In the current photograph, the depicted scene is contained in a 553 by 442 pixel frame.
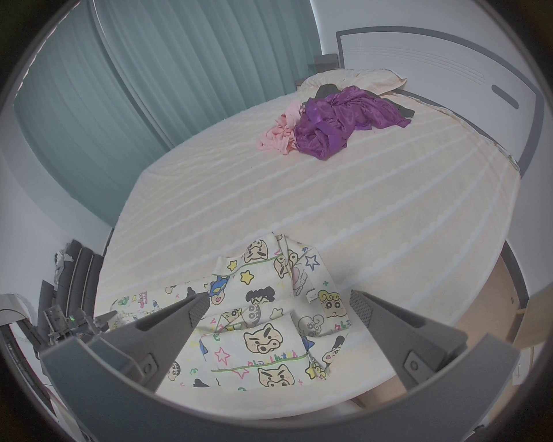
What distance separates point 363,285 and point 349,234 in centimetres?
9.1

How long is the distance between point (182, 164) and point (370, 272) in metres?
0.887

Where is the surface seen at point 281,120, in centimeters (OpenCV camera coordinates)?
(1.9, -36.6, 47.7)

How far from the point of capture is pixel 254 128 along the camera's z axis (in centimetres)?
64.2

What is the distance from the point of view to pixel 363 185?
0.295m

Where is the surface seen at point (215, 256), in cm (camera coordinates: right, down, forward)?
(-12.9, 7.4, 30.3)

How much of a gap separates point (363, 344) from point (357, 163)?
14.84 inches

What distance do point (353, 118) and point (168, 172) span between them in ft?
2.977

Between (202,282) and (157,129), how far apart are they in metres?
1.560

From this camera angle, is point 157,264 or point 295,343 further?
point 157,264

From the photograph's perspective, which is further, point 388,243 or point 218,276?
point 218,276

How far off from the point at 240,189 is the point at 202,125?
1301mm

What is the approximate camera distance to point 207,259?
304 mm

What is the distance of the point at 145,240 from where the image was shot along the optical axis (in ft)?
1.383

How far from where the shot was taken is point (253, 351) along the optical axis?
16.0 centimetres

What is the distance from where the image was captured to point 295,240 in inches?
10.71

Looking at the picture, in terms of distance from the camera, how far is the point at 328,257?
0.237 m

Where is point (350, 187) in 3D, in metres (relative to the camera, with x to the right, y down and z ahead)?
(0.163, -0.076, 0.301)

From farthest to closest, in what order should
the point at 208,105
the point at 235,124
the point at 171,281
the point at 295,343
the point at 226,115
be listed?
the point at 226,115 → the point at 208,105 → the point at 235,124 → the point at 171,281 → the point at 295,343

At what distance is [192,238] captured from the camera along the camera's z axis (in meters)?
0.351

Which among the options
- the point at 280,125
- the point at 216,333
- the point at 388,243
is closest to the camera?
the point at 216,333

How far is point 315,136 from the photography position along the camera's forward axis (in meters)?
0.388

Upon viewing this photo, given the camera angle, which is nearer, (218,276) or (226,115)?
(218,276)
